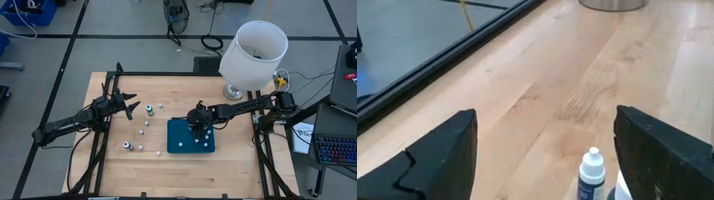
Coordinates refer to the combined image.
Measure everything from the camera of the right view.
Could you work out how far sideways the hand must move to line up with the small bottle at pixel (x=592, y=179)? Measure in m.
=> 0.046 m right, roughly.
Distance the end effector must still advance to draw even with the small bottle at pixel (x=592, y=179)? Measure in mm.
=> About 96 mm, forward only.
